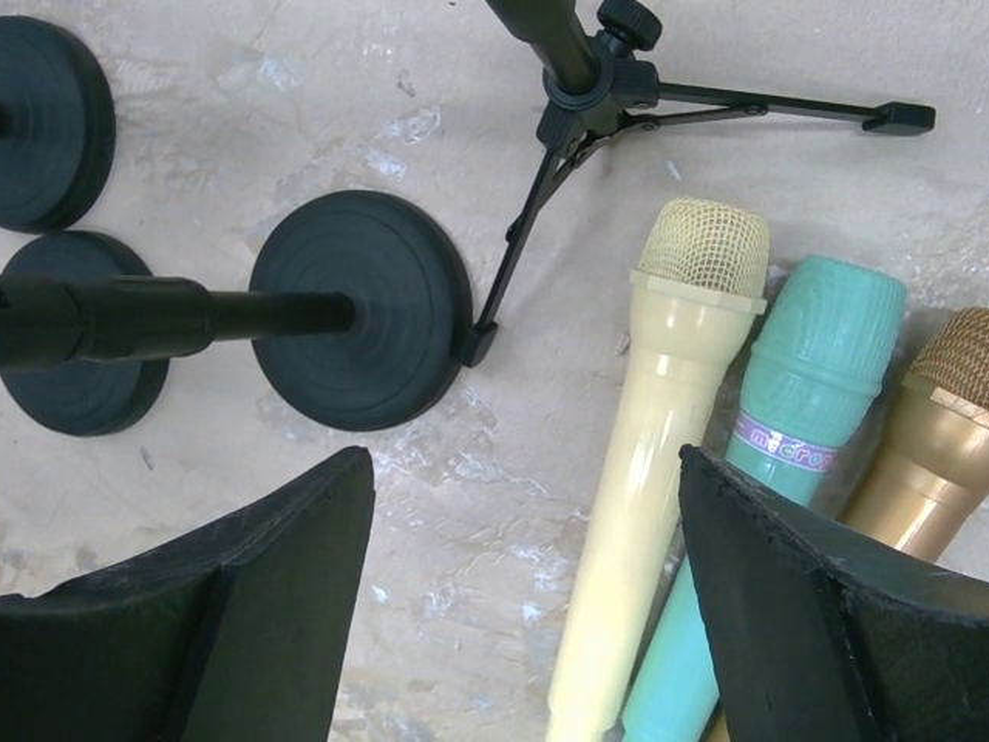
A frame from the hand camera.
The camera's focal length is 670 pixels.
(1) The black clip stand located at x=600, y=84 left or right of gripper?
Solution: Right.
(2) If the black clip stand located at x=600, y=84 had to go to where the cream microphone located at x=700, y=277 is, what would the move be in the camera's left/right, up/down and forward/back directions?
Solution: Right: 36 mm; down: 56 mm; forward: 23 mm.
